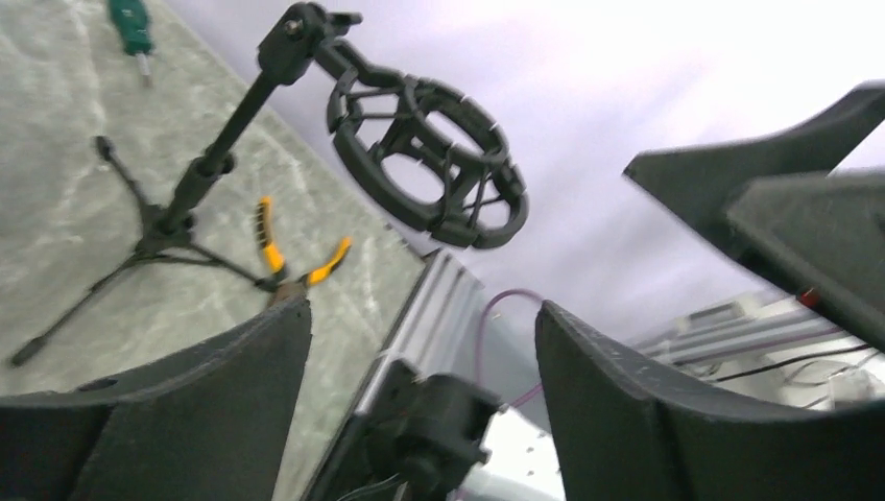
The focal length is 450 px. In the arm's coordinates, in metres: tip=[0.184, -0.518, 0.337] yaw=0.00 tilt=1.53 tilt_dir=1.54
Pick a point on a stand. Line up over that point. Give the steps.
Stand: pixel (209, 168)
Spot straight below the gripper: (151, 455)
Error right in the picture ≈ -0.060 m (measured in the arm's xy plane; from this camera angle, the point appears right of the landing spot)
Error up in the picture ≈ 0.133 m
Picture right, in the arm's axes = (cos(yaw), sin(yaw)) = (cos(0.00), sin(0.00)) = (1.000, 0.000)
Picture up, in the arm's axes = (-sin(yaw), cos(yaw)) = (0.000, 1.000)
Move = error right · picture right + error up · picture up = -0.060 · (1.000, 0.000) + 0.133 · (0.000, 1.000) = (-0.060, 0.133) m
New position = tip + move = (0.184, -0.518) + (-0.060, 0.133) = (0.124, -0.385) m
Distance to move = √((-0.060)² + 0.133²) = 0.146 m
Lined up before the move (within 0.02 m)? 0.146 ≥ 0.02, so no
